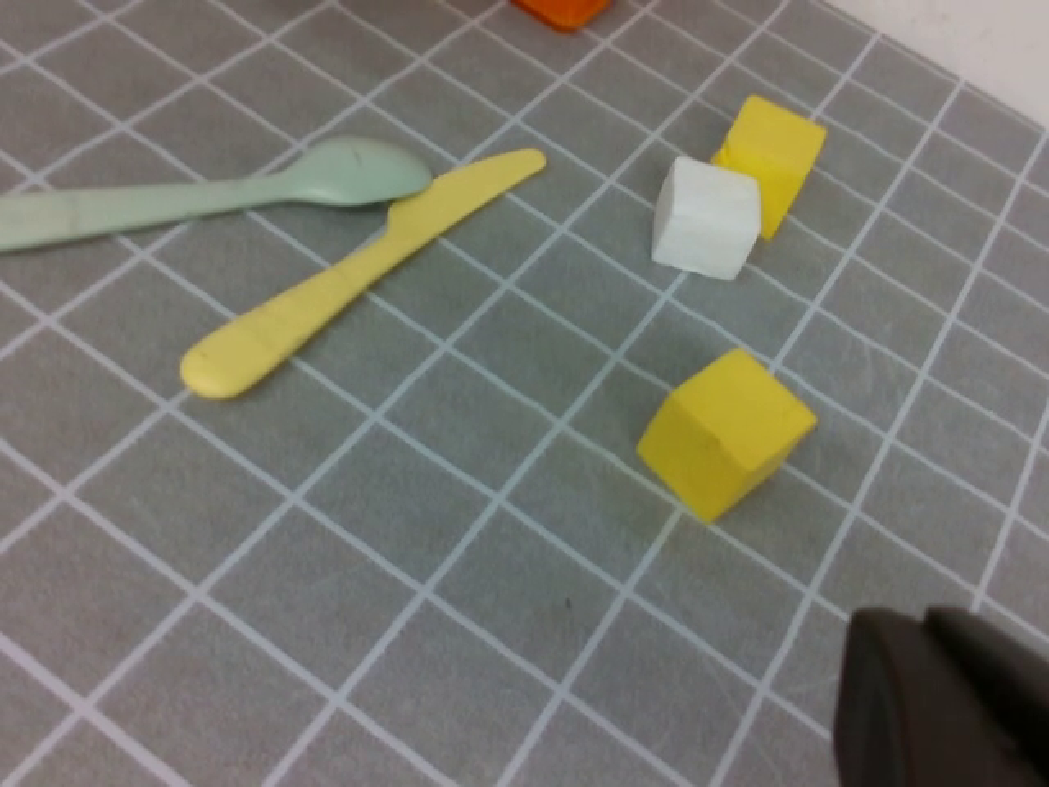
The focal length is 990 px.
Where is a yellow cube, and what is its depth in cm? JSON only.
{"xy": [726, 435], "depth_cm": 30.4}
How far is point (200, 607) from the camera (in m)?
0.274
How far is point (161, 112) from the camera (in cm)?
37.3
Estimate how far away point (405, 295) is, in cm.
35.2
